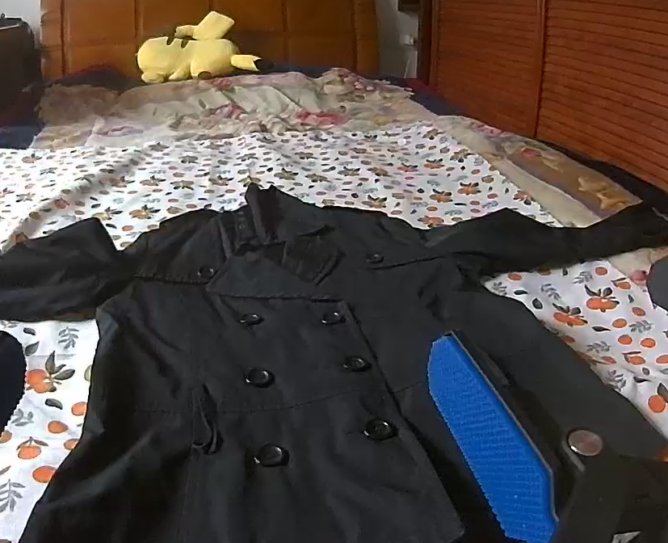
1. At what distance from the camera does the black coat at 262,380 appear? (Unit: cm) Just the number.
46.6
